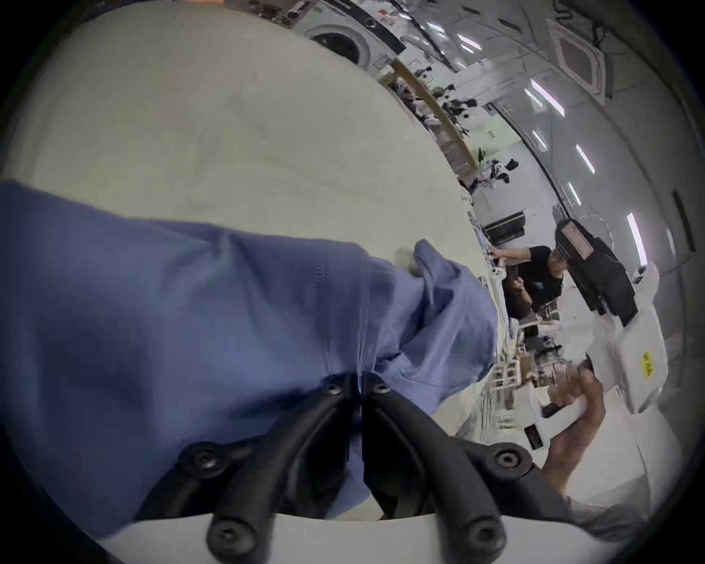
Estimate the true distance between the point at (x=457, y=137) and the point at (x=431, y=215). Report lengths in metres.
1.744 m
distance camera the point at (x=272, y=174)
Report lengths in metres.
0.118 m
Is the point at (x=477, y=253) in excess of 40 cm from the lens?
yes
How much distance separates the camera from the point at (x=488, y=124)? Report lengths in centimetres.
336.1 cm
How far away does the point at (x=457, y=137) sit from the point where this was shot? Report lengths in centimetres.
138.1 cm
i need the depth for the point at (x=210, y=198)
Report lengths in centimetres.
8.2 cm
